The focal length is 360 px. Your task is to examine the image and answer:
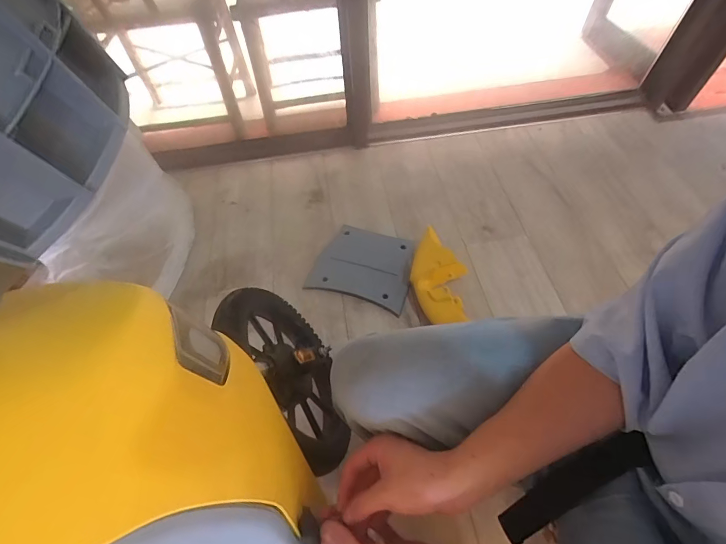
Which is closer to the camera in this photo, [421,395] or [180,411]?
[180,411]

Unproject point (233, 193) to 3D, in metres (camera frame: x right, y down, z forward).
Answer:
(-0.449, -0.272, 1.245)

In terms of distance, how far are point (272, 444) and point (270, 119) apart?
4.614 ft

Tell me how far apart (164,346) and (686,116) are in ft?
6.379

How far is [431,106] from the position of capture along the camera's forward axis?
5.237 ft

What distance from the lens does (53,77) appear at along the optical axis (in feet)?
0.636

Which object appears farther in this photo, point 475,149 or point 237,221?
point 475,149

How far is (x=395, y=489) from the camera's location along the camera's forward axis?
34.7 centimetres

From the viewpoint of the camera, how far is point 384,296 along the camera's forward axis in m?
1.022

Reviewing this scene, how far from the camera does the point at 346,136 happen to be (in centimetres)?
136.9

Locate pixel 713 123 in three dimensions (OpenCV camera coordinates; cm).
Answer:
(130.5, -55.2, 133.8)

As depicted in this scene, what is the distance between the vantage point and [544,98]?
1.459 m

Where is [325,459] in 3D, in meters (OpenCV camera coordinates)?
(-0.067, 0.334, 0.641)

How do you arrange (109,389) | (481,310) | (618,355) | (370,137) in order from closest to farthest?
(109,389)
(618,355)
(481,310)
(370,137)

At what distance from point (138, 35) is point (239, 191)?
64.1 cm

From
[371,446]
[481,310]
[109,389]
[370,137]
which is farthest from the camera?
[370,137]

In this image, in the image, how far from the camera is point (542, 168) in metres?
1.344

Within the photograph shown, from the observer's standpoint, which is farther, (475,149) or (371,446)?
(475,149)

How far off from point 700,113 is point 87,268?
219.2 cm

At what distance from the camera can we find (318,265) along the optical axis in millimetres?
1073

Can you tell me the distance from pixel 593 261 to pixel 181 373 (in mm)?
1192

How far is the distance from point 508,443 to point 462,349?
0.102 metres

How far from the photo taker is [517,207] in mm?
1232
